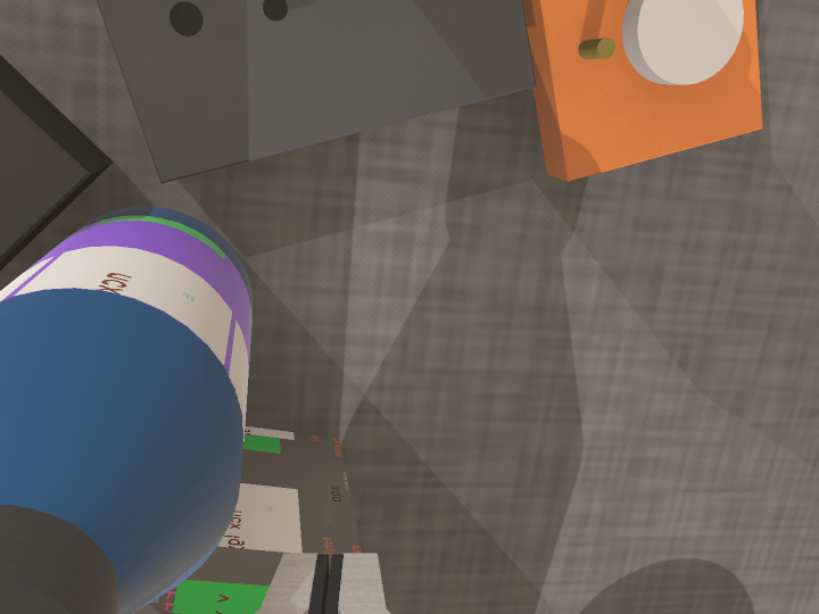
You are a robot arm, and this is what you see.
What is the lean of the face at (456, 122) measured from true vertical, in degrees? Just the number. 90
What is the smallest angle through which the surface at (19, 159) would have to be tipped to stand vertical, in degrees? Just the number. 90
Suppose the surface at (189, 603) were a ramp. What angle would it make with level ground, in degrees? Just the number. 0
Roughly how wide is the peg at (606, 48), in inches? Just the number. 0.2
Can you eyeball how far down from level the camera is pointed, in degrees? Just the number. 69
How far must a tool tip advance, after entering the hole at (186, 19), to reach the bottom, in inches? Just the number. 0.6
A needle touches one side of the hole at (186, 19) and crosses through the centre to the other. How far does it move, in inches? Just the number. 0.3
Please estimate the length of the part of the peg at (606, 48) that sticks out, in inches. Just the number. 0.5
